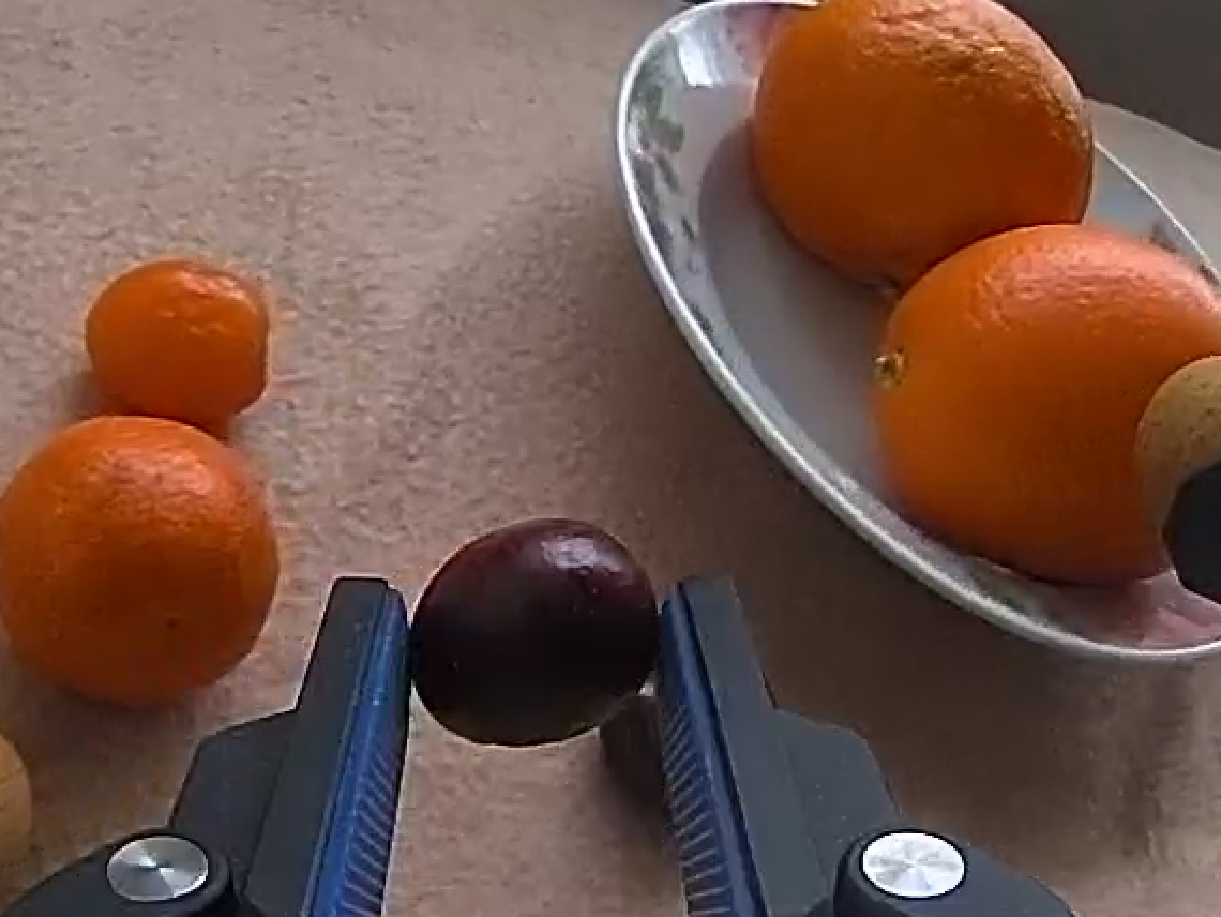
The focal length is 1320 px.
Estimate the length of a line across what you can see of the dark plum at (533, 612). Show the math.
True span ≈ 2.2 cm
Edges: (533, 519), (533, 746)
Span in the image = 746 - 519 = 227 px
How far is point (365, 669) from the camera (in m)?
0.10
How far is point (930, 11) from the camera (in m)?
0.24
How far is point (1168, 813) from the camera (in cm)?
21.5
